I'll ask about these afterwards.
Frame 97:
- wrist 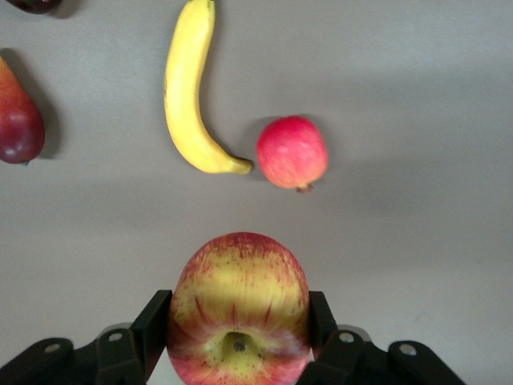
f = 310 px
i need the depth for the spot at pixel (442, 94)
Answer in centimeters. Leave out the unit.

35.7

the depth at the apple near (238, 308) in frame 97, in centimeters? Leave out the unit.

12.6

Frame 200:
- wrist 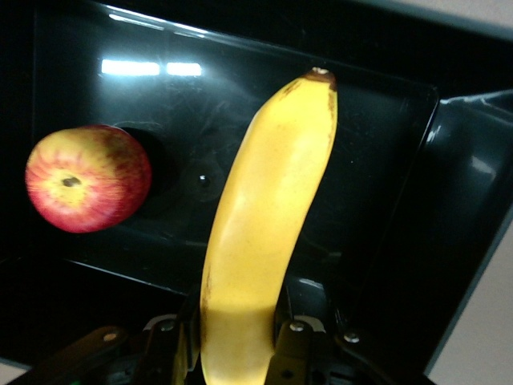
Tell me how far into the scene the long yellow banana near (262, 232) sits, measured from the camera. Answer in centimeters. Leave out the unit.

12.3

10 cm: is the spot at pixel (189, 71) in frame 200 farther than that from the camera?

Yes

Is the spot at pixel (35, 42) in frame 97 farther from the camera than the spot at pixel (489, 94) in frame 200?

Yes

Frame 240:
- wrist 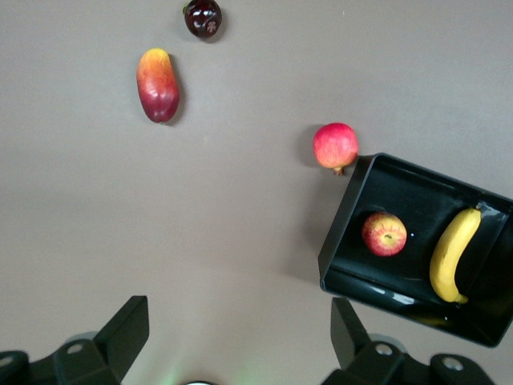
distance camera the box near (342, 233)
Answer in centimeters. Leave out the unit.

49.8

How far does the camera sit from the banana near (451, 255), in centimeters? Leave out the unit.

55.1

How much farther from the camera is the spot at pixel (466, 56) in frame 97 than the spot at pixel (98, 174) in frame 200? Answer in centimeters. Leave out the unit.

15.5

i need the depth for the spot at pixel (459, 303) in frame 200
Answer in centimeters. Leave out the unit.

16.1

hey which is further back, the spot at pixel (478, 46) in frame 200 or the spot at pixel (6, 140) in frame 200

spot at pixel (6, 140) in frame 200

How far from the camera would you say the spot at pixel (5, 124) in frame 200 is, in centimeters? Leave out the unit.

23.8

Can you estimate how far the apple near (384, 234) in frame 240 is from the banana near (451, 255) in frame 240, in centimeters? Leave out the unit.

14.0

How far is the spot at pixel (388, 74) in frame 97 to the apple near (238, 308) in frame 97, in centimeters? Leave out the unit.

32.8

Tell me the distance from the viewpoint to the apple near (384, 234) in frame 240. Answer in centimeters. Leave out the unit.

52.7

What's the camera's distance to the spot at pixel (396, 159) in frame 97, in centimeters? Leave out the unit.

38.5

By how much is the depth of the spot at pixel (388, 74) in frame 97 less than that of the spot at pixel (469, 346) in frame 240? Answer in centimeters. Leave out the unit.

29.0

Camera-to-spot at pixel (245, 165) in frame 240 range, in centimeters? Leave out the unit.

58.2

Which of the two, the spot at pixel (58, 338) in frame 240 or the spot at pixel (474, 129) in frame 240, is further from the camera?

spot at pixel (58, 338) in frame 240

